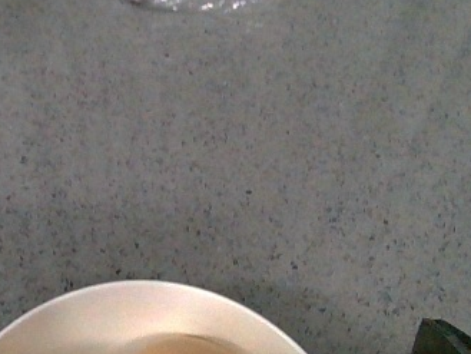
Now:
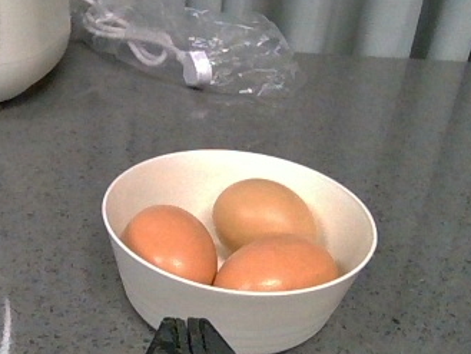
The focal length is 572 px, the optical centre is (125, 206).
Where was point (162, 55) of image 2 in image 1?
out of view
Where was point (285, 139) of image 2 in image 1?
[259, 115]
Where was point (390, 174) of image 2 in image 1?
[406, 190]
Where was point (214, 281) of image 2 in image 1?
out of view
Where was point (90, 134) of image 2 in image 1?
out of view
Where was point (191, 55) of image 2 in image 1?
out of view
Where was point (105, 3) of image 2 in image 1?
out of view
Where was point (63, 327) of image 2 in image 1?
out of view
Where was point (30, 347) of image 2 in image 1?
out of view
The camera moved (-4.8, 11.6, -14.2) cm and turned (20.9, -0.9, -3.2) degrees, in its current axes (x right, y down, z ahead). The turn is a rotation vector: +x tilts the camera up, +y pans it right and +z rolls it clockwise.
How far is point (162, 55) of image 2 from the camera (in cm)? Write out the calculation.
Same point in image 1: out of view, so can't triangulate
Depth by eye: about 55.5 cm
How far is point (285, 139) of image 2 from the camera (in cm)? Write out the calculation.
Same point in image 1: (259, 115)
Lens distortion: small
Corrected for the turn = (259, 115) rotated by (-20.9, 0.9, 3.2) degrees = (269, 334)
Shift in y = 334 - 139 = 195 px
Pixels from centre = 334 - 206 = 128 px
Depth = (focal length * move down - pixels from centre * move ahead) / shift = (572 * 11.6 - 128 * (-14.2)) / 195 = (6635.2 - (-1817.6)) / 195 = 8452.8 / 195 = 43.3 cm
